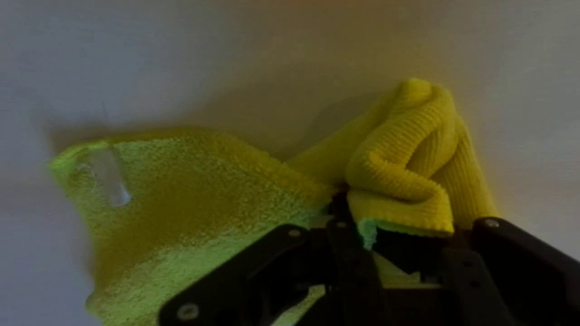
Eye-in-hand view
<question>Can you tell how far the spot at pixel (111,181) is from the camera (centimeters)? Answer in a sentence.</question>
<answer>Measured from the camera, the spot at pixel (111,181) is 20.1 cm away.</answer>
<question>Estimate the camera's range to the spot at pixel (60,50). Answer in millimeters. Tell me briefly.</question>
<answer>The depth of the spot at pixel (60,50) is 193 mm.</answer>
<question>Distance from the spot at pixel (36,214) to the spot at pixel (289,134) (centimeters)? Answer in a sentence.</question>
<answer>A string stretched from the spot at pixel (289,134) to the spot at pixel (36,214) would measure 21.3 cm.</answer>
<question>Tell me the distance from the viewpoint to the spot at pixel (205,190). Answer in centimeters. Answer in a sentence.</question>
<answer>Relative to the camera, the spot at pixel (205,190) sits at a depth of 18.1 cm.</answer>
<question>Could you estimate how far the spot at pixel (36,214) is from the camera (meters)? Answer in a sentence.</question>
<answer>In camera coordinates, the spot at pixel (36,214) has a depth of 0.250 m.</answer>
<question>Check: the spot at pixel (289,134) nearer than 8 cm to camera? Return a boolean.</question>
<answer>False</answer>
